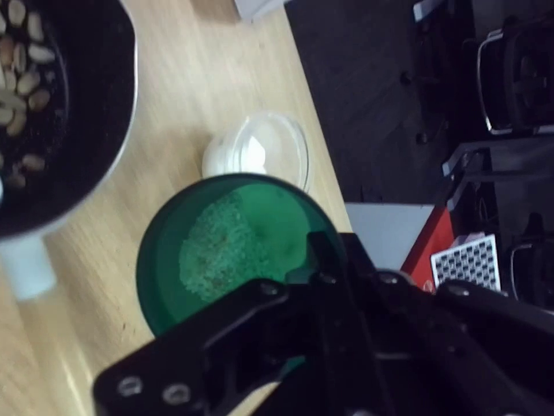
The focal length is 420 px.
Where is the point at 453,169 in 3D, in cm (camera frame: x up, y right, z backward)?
(32.9, 151.2, -370.1)

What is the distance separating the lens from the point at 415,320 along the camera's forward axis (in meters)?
0.101

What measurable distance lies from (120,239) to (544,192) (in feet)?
13.235

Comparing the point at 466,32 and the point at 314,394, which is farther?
the point at 466,32

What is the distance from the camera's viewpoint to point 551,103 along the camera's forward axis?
8.248 ft

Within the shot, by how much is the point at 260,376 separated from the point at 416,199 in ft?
10.091

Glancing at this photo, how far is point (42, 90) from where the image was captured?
262 millimetres

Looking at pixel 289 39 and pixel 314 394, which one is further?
pixel 289 39

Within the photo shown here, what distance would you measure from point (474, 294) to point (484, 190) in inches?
167.18

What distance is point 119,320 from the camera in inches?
12.63

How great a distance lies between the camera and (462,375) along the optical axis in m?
0.081

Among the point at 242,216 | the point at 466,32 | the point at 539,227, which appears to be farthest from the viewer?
the point at 539,227

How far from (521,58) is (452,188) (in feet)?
4.387

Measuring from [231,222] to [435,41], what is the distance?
3.403m

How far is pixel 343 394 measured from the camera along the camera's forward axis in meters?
0.074

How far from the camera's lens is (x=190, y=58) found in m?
0.359

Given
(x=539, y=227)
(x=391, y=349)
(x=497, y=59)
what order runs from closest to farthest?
(x=391, y=349) < (x=497, y=59) < (x=539, y=227)

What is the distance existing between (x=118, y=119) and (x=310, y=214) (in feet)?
0.443

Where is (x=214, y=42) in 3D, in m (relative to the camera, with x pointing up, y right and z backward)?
(0.149, -0.056, -0.379)

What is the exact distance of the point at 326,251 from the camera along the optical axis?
15.2 centimetres

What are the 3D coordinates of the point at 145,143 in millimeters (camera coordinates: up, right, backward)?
(51, -103, -330)

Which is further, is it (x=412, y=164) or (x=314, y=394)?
(x=412, y=164)

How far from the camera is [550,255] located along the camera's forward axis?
3207mm
